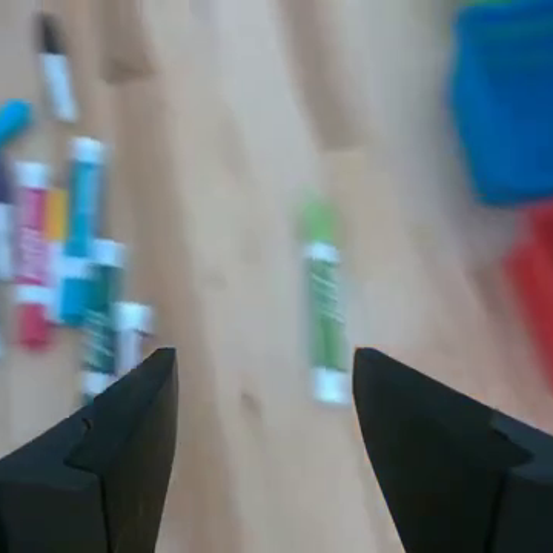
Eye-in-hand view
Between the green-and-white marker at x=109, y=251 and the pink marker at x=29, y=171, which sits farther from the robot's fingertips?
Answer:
pink marker
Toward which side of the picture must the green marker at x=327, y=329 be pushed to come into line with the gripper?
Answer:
left
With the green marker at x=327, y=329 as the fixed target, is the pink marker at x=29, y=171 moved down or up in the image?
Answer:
down
